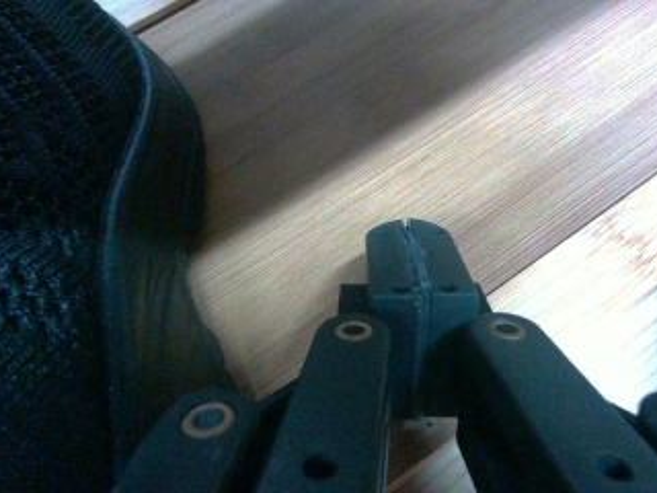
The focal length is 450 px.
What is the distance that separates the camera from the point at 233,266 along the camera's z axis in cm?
13.3

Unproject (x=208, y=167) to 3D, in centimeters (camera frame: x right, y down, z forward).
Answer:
(-4.1, -2.7, 15.6)

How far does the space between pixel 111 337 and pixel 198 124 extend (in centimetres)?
9.5

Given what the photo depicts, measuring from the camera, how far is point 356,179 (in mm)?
136

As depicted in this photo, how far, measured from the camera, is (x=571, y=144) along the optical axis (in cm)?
12.2

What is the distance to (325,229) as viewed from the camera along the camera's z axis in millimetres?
131

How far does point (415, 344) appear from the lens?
0.08 metres

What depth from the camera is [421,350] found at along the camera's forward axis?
0.08m

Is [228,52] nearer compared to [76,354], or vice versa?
[76,354]

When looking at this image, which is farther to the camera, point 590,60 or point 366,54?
point 366,54

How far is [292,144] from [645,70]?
4.41 inches

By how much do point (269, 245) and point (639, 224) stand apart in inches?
3.94

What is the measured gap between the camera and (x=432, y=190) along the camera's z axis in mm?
127

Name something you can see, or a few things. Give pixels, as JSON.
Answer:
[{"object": "black mesh shoe", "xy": [29, 206]}]

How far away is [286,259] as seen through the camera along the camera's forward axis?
0.424ft

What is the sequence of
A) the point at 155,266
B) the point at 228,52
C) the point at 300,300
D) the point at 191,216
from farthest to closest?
the point at 228,52 > the point at 191,216 > the point at 300,300 > the point at 155,266

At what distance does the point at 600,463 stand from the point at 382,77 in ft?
0.45

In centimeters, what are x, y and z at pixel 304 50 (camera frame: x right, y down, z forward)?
(-0.9, -7.6, 17.3)
